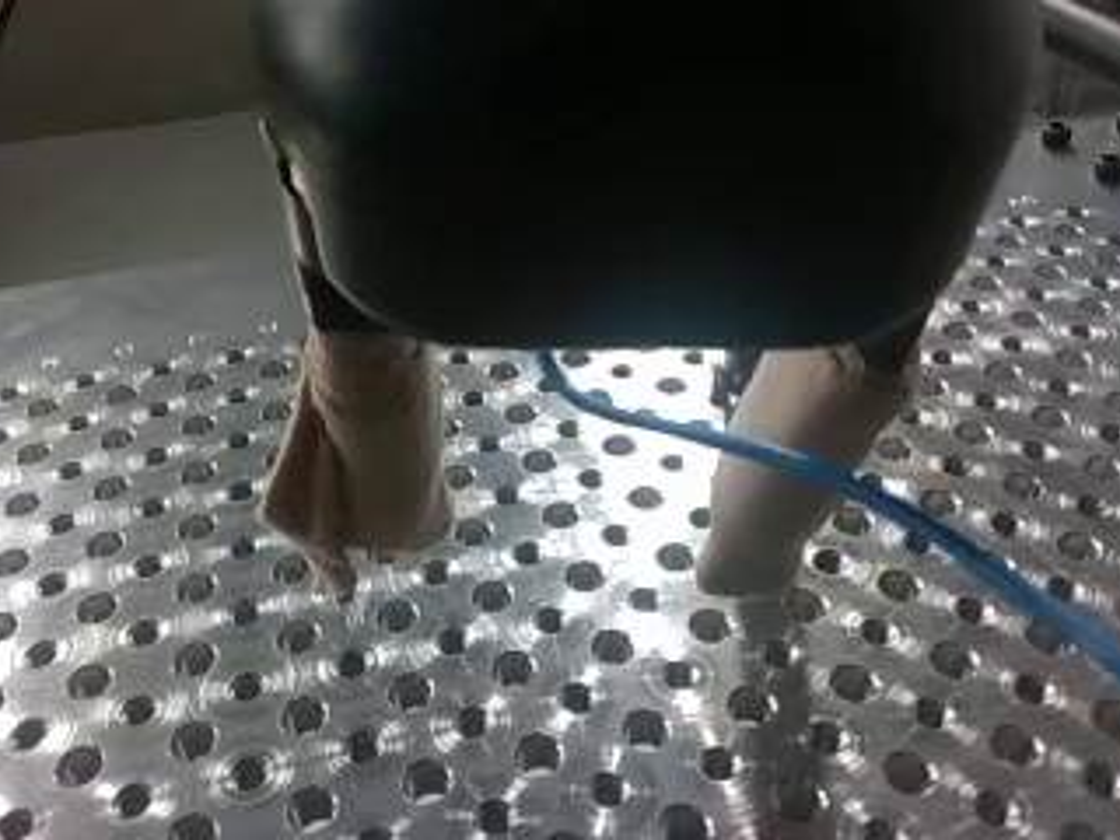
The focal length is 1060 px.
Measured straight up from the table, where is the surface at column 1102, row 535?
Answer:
Around 0.0 inches
